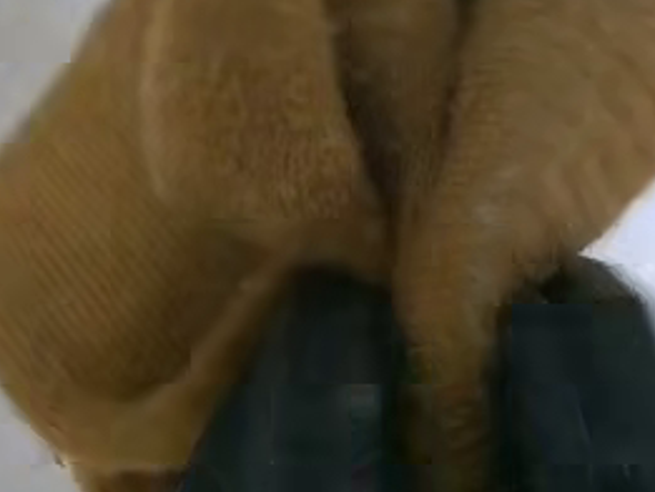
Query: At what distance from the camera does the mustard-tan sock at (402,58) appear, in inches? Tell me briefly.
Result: About 3 inches.
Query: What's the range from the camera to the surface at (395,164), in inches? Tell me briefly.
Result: Around 3 inches.
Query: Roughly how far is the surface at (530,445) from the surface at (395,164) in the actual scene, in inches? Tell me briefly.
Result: 1 inch or so.
